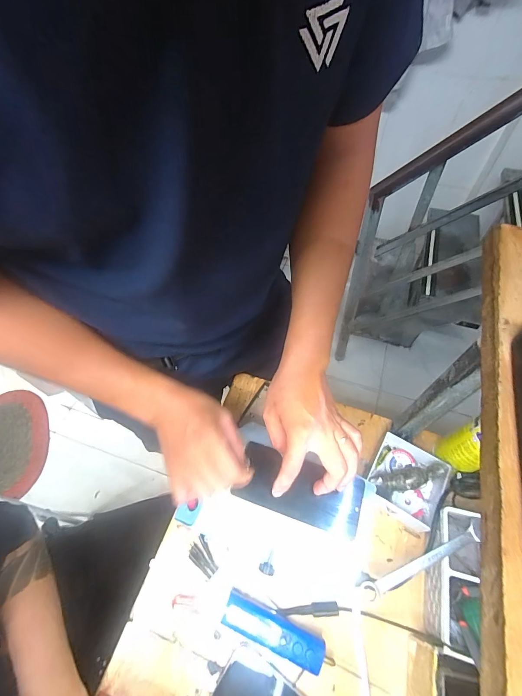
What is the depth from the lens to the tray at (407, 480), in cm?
50.0
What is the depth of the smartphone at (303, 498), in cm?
39.6
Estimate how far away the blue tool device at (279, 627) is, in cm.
41.4
